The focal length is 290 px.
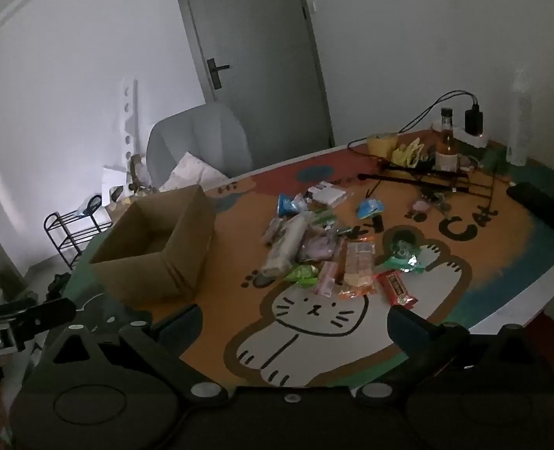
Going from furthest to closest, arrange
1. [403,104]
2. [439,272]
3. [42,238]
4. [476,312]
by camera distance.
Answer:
[42,238] > [403,104] > [439,272] > [476,312]

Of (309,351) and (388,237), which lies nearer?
(309,351)

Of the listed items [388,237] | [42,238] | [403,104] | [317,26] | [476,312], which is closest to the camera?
[476,312]

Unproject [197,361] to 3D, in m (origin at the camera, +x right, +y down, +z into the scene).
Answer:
(-0.098, 0.165, 0.320)

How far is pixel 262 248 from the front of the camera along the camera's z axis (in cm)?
47.8

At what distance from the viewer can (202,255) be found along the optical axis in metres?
0.46

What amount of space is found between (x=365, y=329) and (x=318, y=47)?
2.05 m

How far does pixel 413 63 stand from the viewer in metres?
0.93

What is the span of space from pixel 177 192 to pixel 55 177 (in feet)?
6.94

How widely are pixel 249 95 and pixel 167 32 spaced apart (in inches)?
30.68

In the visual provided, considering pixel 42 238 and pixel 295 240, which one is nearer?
pixel 295 240

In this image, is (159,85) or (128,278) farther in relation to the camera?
(159,85)

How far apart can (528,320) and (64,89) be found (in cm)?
256.9

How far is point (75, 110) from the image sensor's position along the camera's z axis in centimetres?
166.9

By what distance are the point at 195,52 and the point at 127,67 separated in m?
0.50

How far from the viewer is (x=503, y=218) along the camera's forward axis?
38.6 cm

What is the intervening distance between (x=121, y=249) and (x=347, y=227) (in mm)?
392

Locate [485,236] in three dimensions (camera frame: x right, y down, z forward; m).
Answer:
(0.318, 0.014, 0.367)

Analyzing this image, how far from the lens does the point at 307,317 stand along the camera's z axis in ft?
1.12

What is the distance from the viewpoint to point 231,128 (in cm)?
120.0

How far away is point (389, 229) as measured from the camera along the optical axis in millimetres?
439

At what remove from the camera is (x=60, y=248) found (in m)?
2.10

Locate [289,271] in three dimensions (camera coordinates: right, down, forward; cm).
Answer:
(1.7, 6.2, 38.5)
